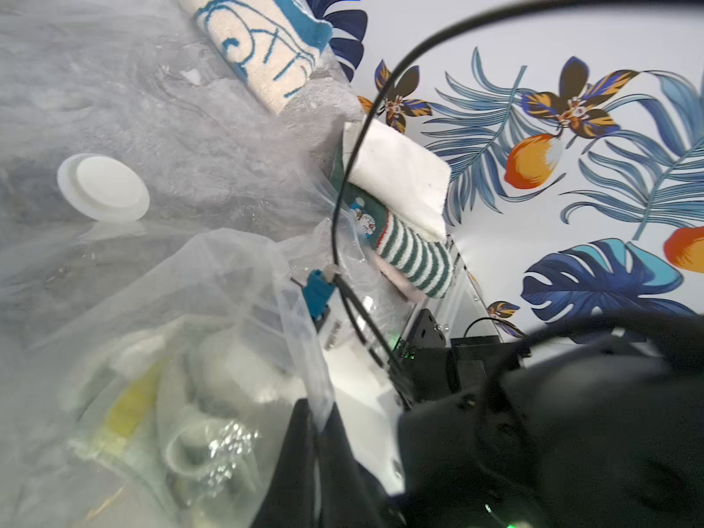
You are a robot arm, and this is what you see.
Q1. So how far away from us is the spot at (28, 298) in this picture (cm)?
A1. 16.4 cm.

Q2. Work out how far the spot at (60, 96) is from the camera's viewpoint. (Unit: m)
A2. 0.195 m.

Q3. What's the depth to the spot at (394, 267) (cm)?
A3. 42.6 cm.

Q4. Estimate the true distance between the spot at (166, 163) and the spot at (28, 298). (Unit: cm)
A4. 13.7 cm.

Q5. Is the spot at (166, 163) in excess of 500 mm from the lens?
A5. No.

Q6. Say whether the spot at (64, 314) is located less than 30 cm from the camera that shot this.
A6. Yes.

